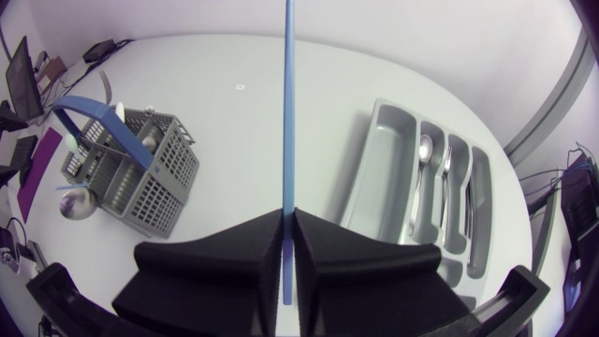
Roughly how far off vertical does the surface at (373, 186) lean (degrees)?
~89 deg
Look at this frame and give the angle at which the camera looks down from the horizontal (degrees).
~61 deg
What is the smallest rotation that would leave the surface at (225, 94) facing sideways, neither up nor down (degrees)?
~90 deg
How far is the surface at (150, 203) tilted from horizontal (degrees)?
~83 deg
